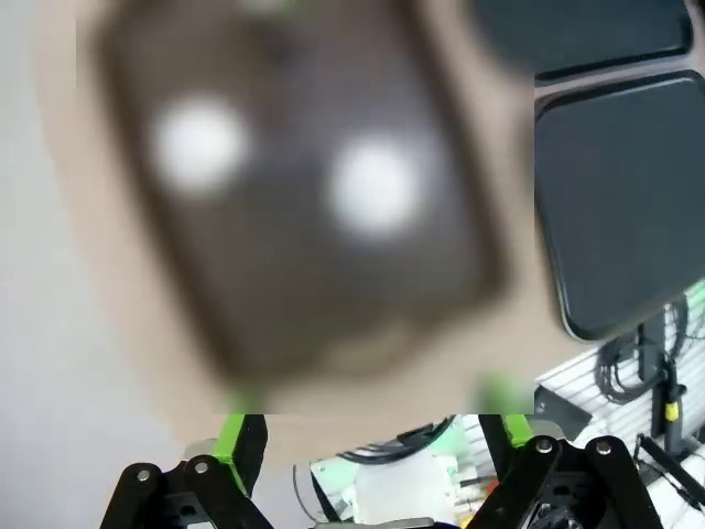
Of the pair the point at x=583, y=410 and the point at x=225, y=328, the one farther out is the point at x=583, y=410.
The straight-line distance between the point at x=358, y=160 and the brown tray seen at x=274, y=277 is 125 millimetres.
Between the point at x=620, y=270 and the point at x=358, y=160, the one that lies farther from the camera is the point at x=620, y=270.
